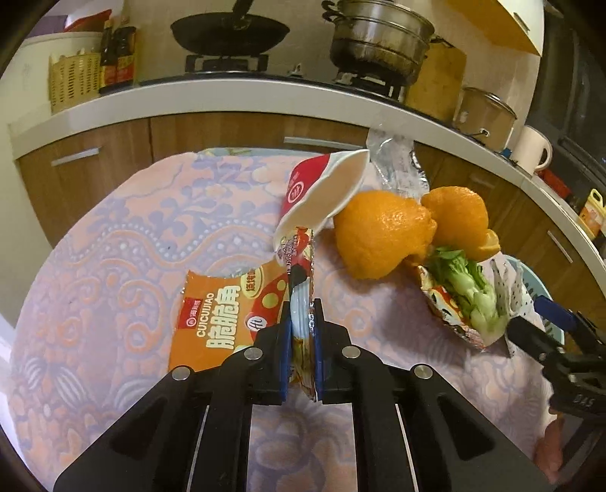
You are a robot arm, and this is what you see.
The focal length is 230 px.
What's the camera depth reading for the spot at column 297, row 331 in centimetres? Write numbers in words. ten centimetres
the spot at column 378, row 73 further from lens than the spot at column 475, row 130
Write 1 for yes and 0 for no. 0
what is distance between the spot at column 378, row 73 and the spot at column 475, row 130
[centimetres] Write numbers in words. fifty-two centimetres
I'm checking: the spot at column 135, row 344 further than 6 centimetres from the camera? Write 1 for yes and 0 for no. 1
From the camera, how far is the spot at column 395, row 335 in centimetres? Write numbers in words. fifteen centimetres
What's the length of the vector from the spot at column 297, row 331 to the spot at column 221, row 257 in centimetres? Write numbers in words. nine centimetres
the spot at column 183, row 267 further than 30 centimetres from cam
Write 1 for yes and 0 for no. 0
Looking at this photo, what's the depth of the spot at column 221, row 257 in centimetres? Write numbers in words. seventeen centimetres
